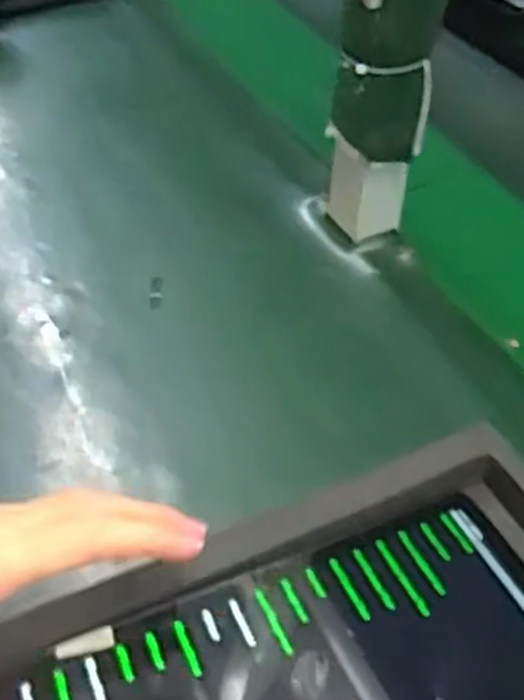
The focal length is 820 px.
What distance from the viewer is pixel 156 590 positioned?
0.392m

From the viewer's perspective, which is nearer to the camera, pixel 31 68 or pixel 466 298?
pixel 466 298

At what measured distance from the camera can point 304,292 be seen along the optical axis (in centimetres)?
59.1

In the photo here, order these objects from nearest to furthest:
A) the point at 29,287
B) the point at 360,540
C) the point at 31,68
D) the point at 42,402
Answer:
1. the point at 360,540
2. the point at 42,402
3. the point at 29,287
4. the point at 31,68

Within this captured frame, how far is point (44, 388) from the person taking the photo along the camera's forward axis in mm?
529

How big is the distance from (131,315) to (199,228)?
112 mm

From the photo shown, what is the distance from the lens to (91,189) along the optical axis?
689mm

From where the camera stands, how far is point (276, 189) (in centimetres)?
67.8

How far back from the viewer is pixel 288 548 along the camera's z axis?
40.6 cm

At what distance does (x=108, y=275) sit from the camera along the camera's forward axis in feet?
1.994

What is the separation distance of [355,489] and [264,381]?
0.136 meters

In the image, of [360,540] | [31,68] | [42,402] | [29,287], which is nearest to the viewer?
[360,540]

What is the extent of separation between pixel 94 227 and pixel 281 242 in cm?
15.3

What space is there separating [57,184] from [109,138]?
0.267 feet

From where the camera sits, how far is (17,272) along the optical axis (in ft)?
1.977

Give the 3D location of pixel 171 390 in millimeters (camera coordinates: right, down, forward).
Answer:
(-58, 25, 540)

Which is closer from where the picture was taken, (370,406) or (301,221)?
(370,406)

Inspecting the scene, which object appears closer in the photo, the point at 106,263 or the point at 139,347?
the point at 139,347

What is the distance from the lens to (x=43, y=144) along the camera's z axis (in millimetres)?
734

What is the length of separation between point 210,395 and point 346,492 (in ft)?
0.463

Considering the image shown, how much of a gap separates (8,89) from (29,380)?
0.396 meters

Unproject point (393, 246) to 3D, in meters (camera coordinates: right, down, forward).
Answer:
(0.099, -0.078, 0.609)

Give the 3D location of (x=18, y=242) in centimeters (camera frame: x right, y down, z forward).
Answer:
(-19.0, -8.4, 63.8)
